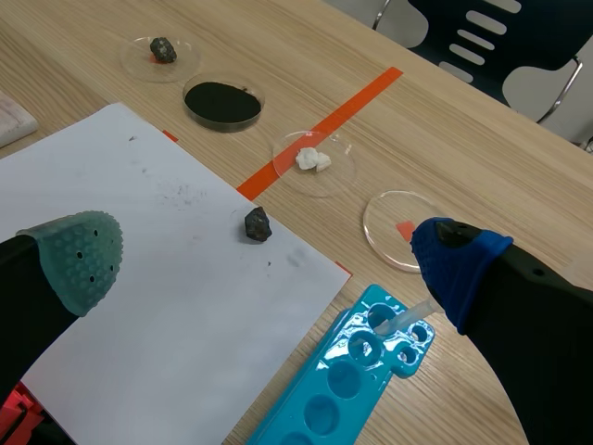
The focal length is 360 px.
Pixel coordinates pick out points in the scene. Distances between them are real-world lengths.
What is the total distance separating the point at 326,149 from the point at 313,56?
0.17 m

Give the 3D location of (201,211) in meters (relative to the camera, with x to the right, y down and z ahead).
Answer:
(-0.090, -0.008, 0.323)

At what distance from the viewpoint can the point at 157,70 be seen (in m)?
0.41

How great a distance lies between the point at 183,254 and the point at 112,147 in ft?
0.45

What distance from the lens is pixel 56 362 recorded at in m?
0.24

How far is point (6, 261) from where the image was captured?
2.85 inches

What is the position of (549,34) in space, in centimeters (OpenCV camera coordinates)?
(60.4, -45.3, 87.2)

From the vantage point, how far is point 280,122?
1.330ft

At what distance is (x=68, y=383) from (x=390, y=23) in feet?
3.80

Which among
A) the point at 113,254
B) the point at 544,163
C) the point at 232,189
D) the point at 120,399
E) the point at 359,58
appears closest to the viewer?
the point at 113,254

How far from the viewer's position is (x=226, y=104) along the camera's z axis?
0.40 metres

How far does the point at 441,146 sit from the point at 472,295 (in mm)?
383

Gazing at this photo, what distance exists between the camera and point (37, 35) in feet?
1.34

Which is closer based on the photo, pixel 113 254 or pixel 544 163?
pixel 113 254

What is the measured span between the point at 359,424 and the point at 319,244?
14.7cm

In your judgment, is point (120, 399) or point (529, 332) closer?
point (529, 332)

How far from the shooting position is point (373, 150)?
0.41m

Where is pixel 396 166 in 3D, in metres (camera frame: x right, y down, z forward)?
(0.104, -0.060, 0.402)

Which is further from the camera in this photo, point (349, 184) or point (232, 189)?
point (349, 184)

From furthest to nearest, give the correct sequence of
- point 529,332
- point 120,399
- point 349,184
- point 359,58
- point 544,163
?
point 359,58 → point 544,163 → point 349,184 → point 120,399 → point 529,332

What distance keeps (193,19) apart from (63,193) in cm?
30.8

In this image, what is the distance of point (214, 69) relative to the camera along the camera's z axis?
1.425 feet

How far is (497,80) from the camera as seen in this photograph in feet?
3.37
